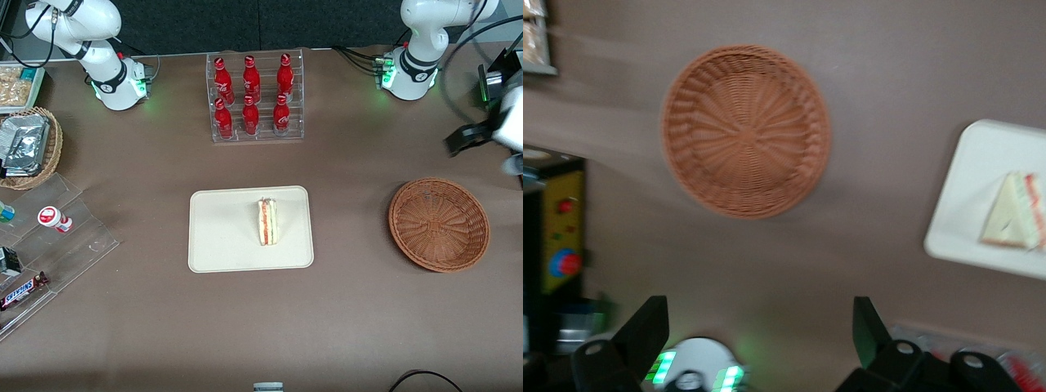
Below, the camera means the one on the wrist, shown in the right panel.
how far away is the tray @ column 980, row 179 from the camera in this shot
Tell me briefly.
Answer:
Roughly 0.583m.
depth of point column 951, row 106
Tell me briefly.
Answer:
Somewhere near 0.554m.
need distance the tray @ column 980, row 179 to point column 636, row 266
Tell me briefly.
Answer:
About 0.720m, straight-line.
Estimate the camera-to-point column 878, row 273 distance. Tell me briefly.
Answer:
It's roughly 0.654m from the lens.
